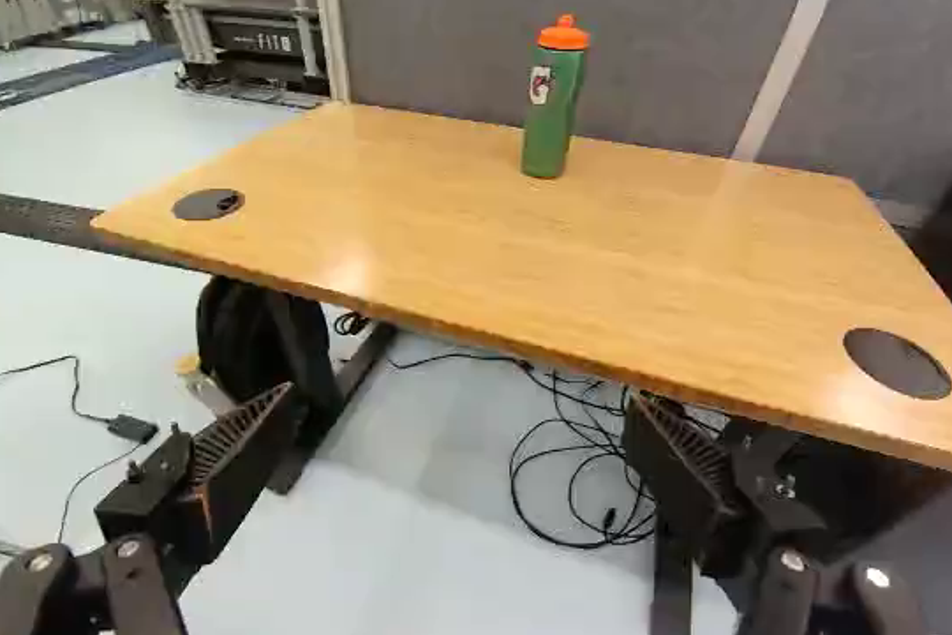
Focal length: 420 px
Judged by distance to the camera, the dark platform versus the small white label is farther.
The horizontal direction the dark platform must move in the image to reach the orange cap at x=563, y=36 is right.
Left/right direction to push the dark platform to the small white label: right.
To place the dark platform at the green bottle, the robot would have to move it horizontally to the right in the image.
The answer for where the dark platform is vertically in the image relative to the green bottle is up.
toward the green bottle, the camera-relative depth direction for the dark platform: closer
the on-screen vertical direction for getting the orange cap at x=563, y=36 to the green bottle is down
